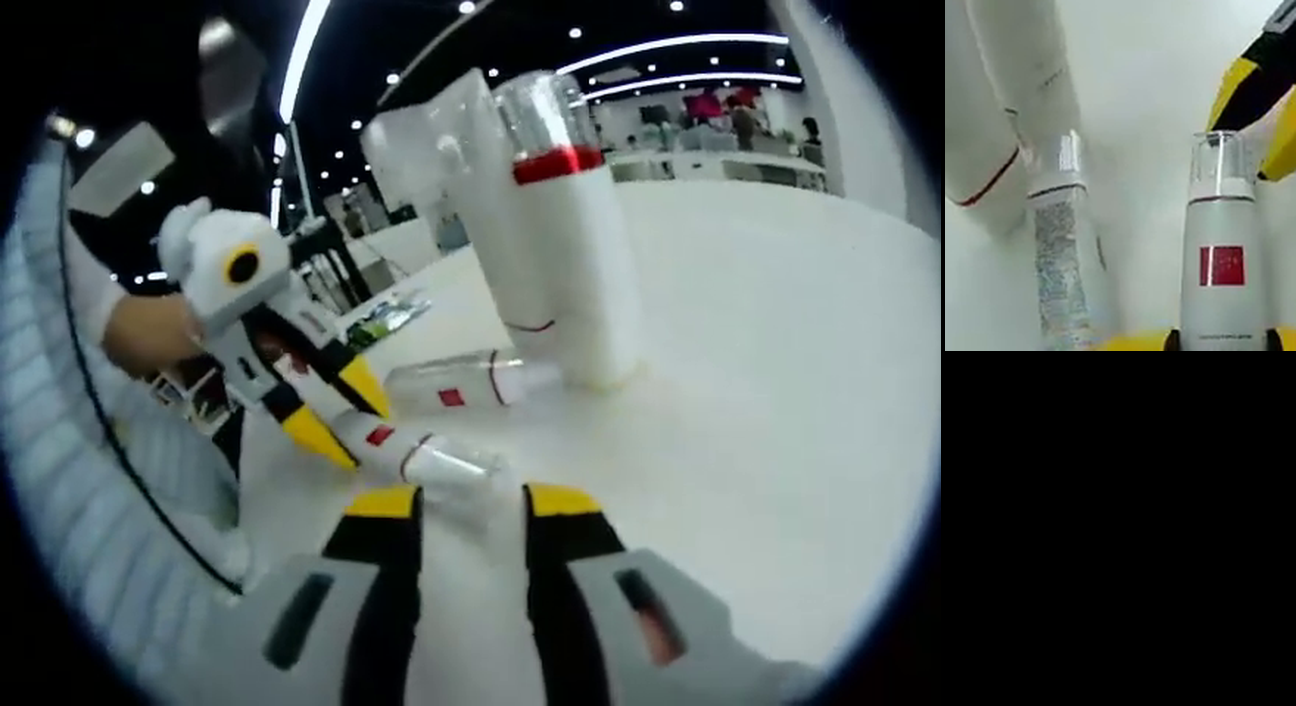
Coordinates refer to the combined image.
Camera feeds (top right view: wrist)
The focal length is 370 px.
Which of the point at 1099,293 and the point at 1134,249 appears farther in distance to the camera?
the point at 1134,249

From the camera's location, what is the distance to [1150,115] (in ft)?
0.755

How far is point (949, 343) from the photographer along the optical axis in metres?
0.149

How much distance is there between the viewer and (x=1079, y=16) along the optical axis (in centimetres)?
36.3

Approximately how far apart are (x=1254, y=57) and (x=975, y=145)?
146 millimetres

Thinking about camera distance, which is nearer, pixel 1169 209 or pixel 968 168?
pixel 968 168

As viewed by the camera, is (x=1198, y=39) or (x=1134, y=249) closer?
(x=1134, y=249)

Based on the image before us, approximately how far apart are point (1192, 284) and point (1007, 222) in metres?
0.102

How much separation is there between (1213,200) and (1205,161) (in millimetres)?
23

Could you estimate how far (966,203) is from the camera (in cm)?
16.4

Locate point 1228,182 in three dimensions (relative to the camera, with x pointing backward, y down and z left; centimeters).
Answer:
(-14.4, 0.3, -4.3)

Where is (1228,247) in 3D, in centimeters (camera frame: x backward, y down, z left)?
(-12.5, 2.6, -3.7)

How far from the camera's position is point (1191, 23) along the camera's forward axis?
1.029 ft

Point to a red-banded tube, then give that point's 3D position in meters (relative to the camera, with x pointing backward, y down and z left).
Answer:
[1014,13], at (-0.161, -0.075, 0.054)

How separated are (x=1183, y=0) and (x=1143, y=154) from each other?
0.231 m

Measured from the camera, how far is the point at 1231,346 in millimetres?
100

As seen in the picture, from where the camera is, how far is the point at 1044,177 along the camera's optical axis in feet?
0.570

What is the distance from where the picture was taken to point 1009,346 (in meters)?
0.145

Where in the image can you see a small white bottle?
(1221, 295)
